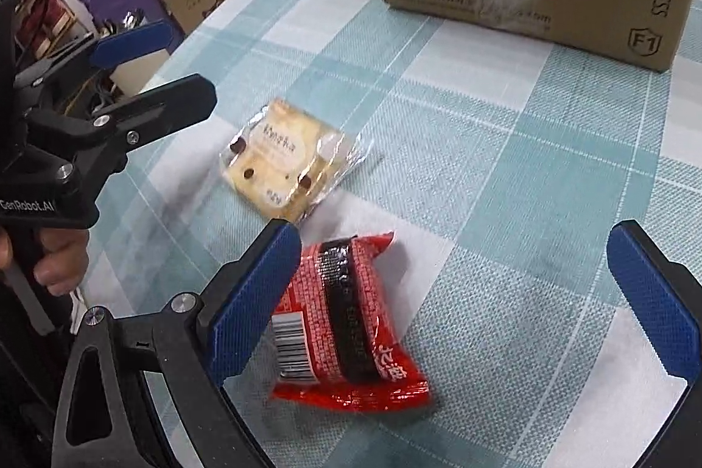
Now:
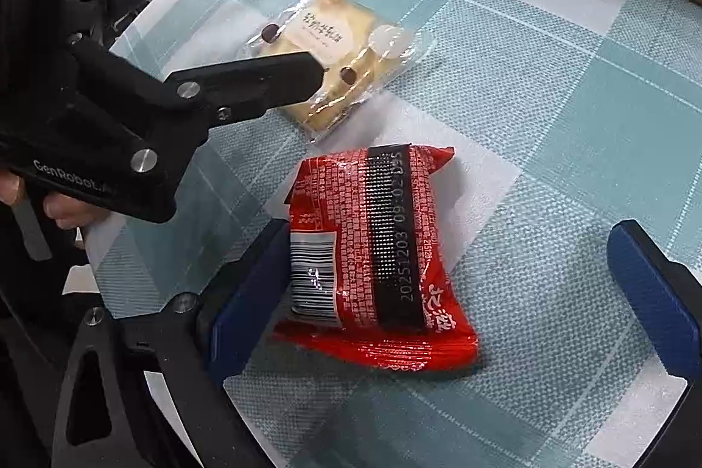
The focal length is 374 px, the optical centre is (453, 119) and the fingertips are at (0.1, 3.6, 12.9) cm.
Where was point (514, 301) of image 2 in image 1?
[459, 351]
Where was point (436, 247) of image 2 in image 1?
[381, 316]
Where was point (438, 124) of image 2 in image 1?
[382, 213]
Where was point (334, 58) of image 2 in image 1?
[292, 166]
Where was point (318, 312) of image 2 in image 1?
[299, 374]
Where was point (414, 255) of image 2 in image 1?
[363, 324]
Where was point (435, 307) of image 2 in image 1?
[388, 362]
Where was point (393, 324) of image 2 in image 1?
[356, 377]
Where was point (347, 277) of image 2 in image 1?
[316, 345]
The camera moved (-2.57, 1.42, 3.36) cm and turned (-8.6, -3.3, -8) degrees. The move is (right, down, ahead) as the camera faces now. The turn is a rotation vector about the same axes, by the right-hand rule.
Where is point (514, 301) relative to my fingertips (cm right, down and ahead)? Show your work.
Match in image 1: (459, 351)
Lens distortion: too large to triangulate
Depth: about 13.4 cm
Right of the camera: about 2.4 cm
Down from the camera: about 7.2 cm
From the fingertips = (right, down, depth) - fingertips = (2.4, 7.2, 13.4) - (0.1, 3.6, 12.9) = (2.3, 3.6, 0.5) cm
Between the fingers? no
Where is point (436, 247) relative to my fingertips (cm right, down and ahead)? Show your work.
Match in image 1: (381, 316)
Lens distortion: too large to triangulate
Depth: about 12.4 cm
Right of the camera: about -0.6 cm
Down from the camera: about 4.5 cm
From the fingertips = (right, down, depth) - fingertips = (-0.6, 4.5, 12.4) - (0.1, 3.6, 12.9) = (-0.7, 0.9, -0.5) cm
Between the fingers? yes
